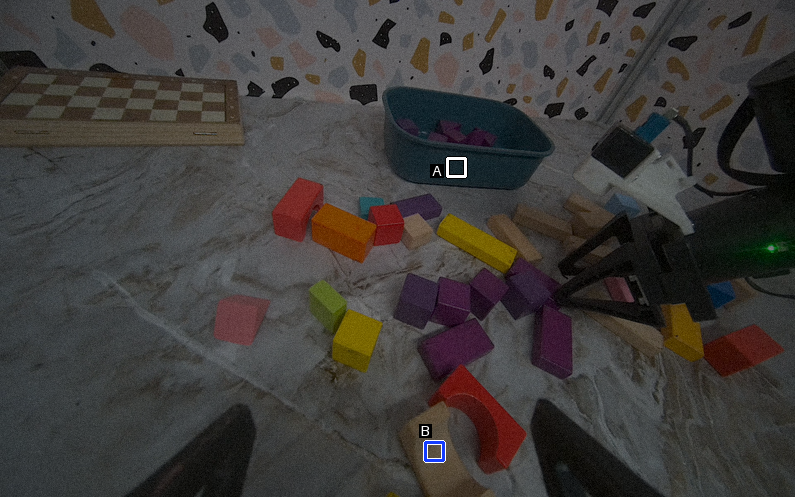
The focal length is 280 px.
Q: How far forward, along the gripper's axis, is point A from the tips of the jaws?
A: 31.7cm
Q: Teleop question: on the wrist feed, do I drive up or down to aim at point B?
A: down
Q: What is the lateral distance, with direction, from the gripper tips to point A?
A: 8.4cm to the right
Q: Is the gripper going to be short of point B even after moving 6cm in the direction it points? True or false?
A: false
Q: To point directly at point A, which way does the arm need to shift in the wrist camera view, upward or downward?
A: up
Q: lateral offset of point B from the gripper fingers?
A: 2.6cm to the right
